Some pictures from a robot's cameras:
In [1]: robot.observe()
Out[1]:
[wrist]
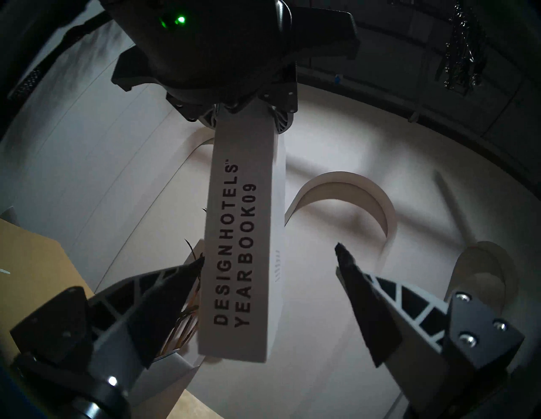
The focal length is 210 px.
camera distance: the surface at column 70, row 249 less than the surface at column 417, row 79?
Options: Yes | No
Yes
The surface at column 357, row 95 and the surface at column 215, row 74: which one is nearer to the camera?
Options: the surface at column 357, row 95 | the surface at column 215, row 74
the surface at column 215, row 74
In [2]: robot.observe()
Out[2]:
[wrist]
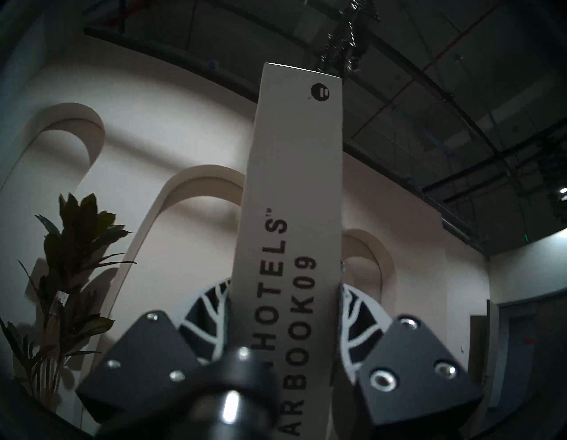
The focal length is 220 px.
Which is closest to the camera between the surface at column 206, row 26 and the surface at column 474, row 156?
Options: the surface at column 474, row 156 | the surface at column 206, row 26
the surface at column 206, row 26
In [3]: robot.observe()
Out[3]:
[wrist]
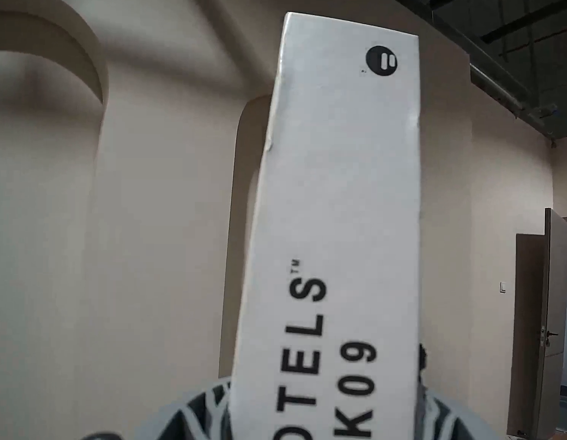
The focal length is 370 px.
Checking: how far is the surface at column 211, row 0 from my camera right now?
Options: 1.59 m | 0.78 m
1.59 m
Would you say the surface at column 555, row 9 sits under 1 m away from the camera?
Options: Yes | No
No
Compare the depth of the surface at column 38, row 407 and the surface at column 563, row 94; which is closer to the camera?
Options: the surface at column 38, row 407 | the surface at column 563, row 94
the surface at column 38, row 407
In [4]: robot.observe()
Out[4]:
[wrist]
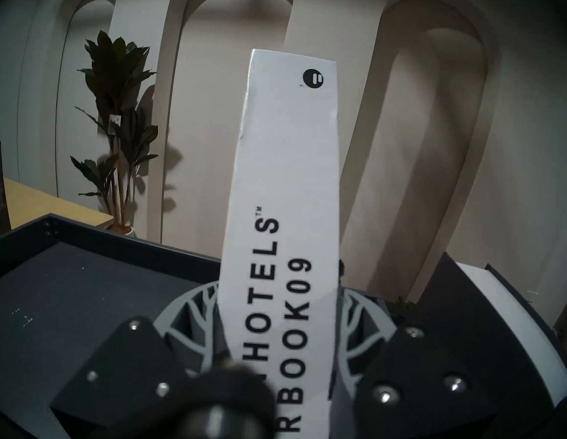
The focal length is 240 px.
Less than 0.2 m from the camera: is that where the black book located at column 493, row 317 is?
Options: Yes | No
Yes
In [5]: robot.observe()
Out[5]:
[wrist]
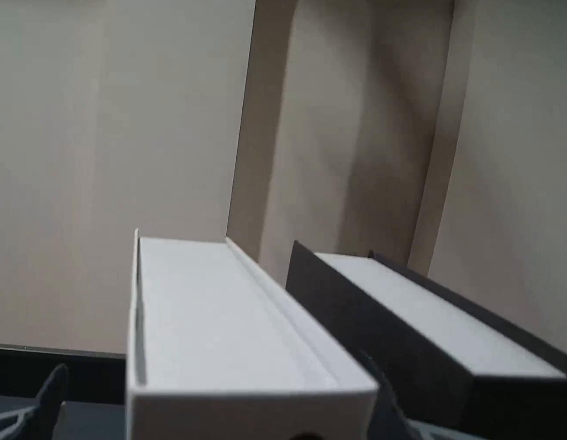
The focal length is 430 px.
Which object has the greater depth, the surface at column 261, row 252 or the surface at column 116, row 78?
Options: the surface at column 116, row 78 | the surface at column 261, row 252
the surface at column 261, row 252
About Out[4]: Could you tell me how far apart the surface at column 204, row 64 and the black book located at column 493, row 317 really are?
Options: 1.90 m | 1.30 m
1.90 m
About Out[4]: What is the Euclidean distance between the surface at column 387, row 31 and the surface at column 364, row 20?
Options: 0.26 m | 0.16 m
0.26 m
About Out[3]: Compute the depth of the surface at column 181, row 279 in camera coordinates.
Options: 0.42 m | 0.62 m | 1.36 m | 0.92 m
1.36 m
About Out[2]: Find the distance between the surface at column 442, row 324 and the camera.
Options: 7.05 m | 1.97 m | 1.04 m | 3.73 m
1.97 m
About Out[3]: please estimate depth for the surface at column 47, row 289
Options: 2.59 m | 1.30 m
1.30 m
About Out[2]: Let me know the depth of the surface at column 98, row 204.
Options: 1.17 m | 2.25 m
1.17 m
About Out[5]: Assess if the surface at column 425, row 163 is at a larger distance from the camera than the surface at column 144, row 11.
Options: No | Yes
Yes
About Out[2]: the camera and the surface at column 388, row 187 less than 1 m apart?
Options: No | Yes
No
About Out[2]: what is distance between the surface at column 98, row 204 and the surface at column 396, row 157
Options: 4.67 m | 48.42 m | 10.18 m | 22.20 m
4.67 m
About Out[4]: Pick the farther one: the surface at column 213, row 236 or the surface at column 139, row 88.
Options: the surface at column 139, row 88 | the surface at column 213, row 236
the surface at column 213, row 236
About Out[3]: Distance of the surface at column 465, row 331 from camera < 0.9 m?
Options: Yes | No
No
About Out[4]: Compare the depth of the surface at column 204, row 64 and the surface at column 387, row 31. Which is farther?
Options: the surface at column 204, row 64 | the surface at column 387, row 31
the surface at column 204, row 64
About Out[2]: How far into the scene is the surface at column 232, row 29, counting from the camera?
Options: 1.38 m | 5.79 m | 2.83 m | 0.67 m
2.83 m
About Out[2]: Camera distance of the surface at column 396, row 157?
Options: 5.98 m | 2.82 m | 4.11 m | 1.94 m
4.11 m
